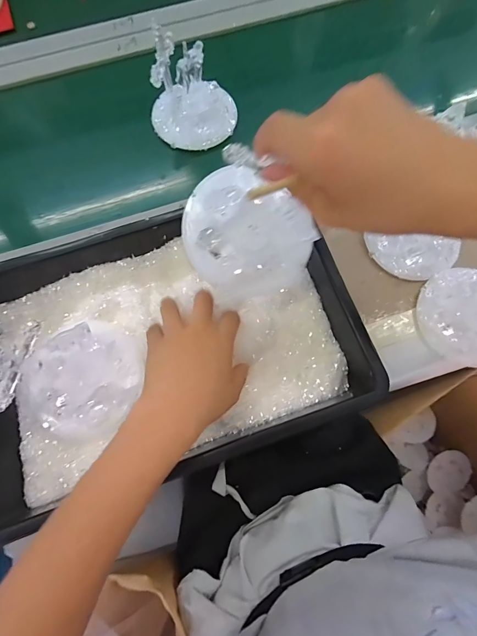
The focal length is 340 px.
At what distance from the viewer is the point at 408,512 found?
0.496 meters

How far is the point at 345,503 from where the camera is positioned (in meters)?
0.446

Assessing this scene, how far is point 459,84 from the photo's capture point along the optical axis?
1.542m

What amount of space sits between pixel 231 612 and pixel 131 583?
13.7cm

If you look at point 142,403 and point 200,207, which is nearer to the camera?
point 142,403

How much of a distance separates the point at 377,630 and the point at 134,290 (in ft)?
1.261

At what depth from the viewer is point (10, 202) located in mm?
822

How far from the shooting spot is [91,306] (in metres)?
0.399

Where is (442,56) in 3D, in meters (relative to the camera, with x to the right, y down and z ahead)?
(0.884, -1.137, 1.471)

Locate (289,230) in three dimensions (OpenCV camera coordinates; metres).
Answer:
(0.051, -0.087, 0.339)

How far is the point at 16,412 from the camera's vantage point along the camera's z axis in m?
0.395

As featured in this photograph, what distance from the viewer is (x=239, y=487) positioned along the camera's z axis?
1.639 feet

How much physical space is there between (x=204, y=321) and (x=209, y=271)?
0.168 feet

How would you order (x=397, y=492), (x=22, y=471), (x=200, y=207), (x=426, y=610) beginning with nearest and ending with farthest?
1. (x=426, y=610)
2. (x=200, y=207)
3. (x=22, y=471)
4. (x=397, y=492)

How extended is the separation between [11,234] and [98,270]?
632 mm

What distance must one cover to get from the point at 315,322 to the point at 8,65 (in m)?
0.672

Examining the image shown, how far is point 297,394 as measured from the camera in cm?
39.3

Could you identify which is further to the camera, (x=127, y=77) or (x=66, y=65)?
(x=127, y=77)

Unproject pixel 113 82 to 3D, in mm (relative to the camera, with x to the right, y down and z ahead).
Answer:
(-273, -515, 740)

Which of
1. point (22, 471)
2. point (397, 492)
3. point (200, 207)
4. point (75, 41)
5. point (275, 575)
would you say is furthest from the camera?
point (75, 41)

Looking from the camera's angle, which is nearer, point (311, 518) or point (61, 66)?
point (311, 518)

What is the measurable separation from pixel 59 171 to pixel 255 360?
0.766 meters

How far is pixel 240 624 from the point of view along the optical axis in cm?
40.3
